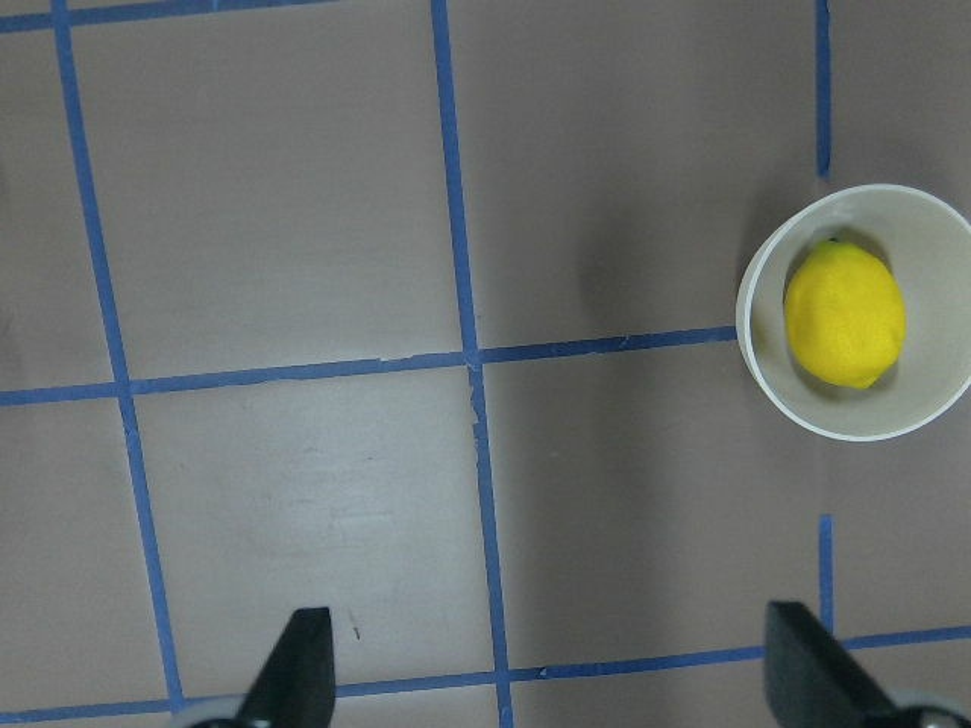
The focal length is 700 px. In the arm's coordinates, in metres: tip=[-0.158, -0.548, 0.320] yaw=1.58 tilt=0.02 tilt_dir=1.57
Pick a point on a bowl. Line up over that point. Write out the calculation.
Bowl: at (905, 226)
Where the gripper would land: (501, 396)
Error right in the picture ≈ 0.247 m
Error up in the picture ≈ 0.107 m
Picture right, in the arm's axes = (cos(yaw), sin(yaw)) = (cos(1.58), sin(1.58)) = (-0.009, 1.000)
Picture up, in the arm's axes = (-sin(yaw), cos(yaw)) = (-1.000, -0.009)
Move = error right × picture right + error up × picture up = 0.247 × (-0.009, 1.000) + 0.107 × (-1.000, -0.009) = (-0.109, 0.246) m
Goal = tip + move = (-0.158, -0.548) + (-0.109, 0.246) = (-0.267, -0.302) m
Length of the move = √((-0.109)² + 0.246²) = 0.269 m
Lined up to begin with (within 0.02 m)? 0.269 ≥ 0.02, so no
